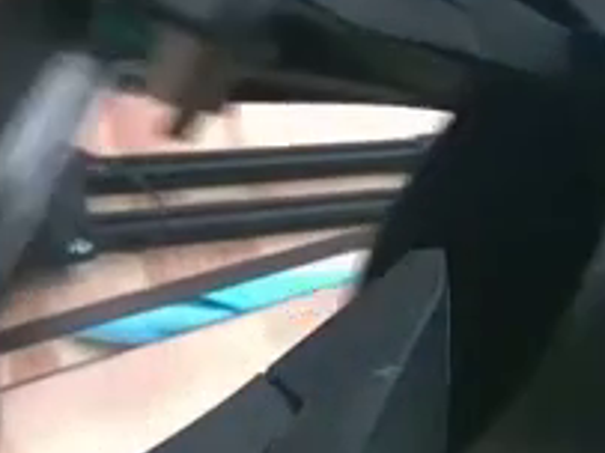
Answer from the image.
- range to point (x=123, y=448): 408 mm.
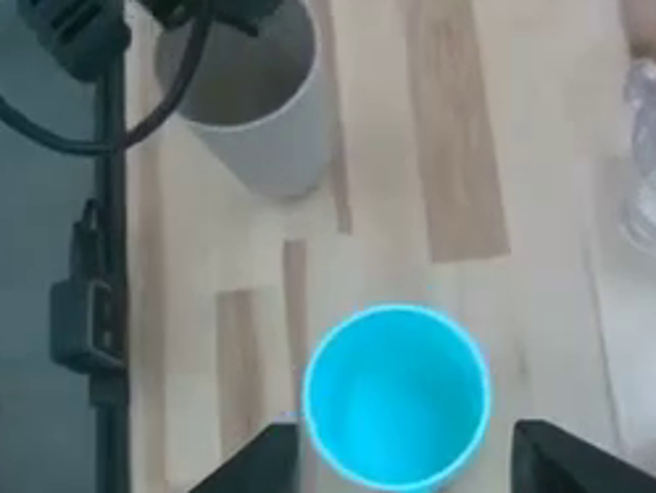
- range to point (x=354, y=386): 429 mm.
